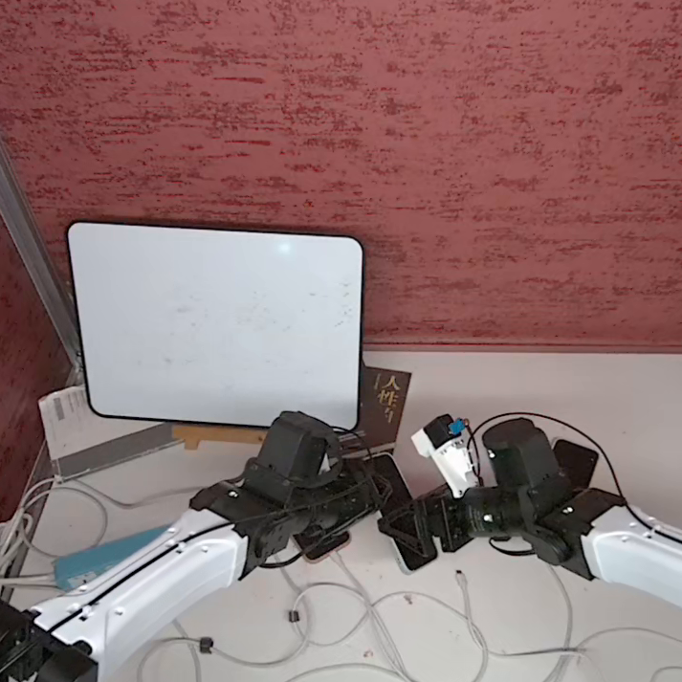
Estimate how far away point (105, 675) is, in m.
0.469
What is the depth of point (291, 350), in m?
0.999
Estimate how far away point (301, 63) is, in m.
0.881
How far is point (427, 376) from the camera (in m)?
1.215
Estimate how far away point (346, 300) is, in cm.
97.2
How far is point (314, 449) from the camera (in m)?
0.684
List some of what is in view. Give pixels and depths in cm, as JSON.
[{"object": "grey flat box", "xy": [82, 445], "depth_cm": 108.8}, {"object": "dark book chinese title", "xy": [385, 389], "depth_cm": 116.0}, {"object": "wooden board stand", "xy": [192, 436], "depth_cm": 109.1}, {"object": "white board black frame", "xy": [177, 323], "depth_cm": 100.7}]
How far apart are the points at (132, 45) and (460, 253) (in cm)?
54.3
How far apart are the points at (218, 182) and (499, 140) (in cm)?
40.7
